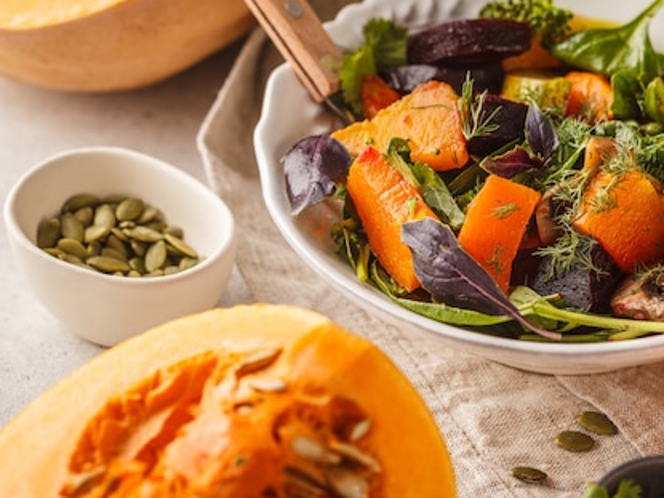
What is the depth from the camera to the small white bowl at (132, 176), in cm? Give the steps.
Edge pixels: (7, 234), (234, 234)
Actual span across the line of sight ≈ 9.4 cm
Span in pixels = 234 - 7 = 227 px
Focal length ≈ 1870 px
Distance from the camera = focal length × actual span / span in pixels = 1870 × 9.4 / 227 = 77.4 cm
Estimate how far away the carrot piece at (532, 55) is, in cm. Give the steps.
Edge pixels: (502, 67), (540, 36)
Actual span across the line of sight ≈ 2.2 cm
Span in pixels = √((540 - 502)² + (67 - 36)²) = 49 px
Distance from the camera = focal length × actual span / span in pixels = 1870 × 2.2 / 49 = 84.0 cm
